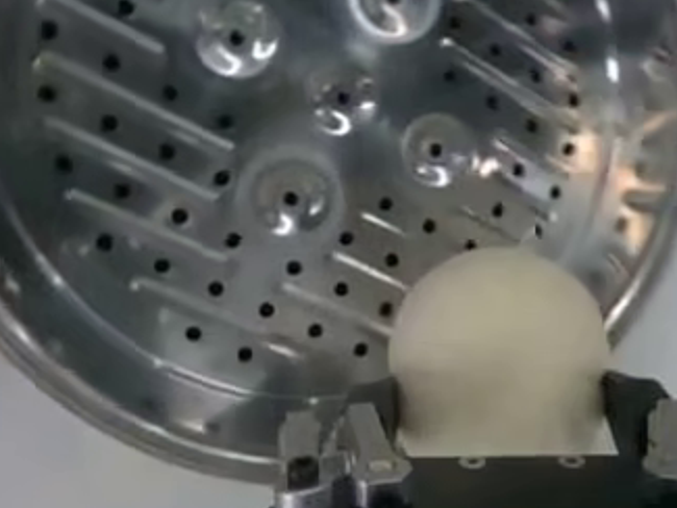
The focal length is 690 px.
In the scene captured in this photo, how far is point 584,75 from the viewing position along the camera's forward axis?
1.105 feet

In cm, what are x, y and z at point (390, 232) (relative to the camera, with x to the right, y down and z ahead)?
(2.6, -1.1, 33.4)

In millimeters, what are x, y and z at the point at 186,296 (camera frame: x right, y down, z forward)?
(-66, 19, 325)

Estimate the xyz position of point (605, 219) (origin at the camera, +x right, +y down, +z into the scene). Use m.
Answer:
(0.130, -0.017, 0.321)

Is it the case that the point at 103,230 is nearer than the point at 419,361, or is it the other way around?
the point at 419,361

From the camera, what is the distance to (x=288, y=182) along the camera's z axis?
1.059 ft

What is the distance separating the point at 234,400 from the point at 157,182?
3.96 inches

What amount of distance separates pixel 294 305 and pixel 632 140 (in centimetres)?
18.2

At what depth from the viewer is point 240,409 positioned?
1.019ft

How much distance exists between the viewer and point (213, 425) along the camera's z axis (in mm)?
283

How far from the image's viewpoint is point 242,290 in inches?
12.92

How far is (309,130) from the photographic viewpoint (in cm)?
32.0

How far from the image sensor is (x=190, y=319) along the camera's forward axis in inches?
12.87

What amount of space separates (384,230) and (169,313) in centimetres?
10.3

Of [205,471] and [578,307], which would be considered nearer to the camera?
[578,307]

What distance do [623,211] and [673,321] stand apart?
27.4cm

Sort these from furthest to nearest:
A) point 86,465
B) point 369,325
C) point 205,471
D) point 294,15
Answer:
point 86,465, point 369,325, point 294,15, point 205,471

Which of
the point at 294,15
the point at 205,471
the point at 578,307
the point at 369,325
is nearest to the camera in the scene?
the point at 578,307

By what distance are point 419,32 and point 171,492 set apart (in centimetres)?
33.7

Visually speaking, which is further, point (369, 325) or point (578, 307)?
point (369, 325)

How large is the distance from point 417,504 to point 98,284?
0.694ft

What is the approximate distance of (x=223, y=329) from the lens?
33.0 centimetres

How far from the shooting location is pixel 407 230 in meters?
0.34
